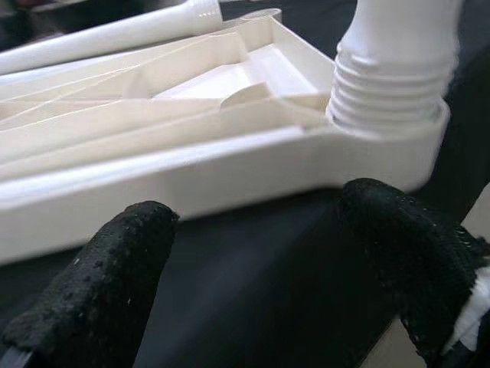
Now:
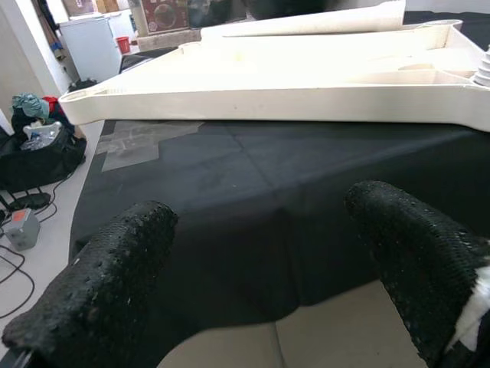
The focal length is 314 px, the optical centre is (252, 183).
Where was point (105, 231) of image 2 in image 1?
on the gripper
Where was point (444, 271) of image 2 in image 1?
on the gripper
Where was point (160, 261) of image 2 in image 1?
on the gripper
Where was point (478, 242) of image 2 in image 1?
on the gripper
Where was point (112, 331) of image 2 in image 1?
on the gripper
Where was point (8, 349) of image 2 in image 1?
on the gripper
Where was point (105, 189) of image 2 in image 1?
out of view
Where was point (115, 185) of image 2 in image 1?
out of view
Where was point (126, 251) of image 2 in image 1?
on the gripper
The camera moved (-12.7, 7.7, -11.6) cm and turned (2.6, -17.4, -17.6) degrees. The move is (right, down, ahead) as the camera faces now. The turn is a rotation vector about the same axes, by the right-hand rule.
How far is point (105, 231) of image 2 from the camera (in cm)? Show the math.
Match in image 1: it moves with the camera, so can't triangulate
Depth by eye: about 7.4 cm
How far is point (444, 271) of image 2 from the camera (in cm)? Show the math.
Match in image 1: it moves with the camera, so can't triangulate
Depth by eye: about 6.1 cm
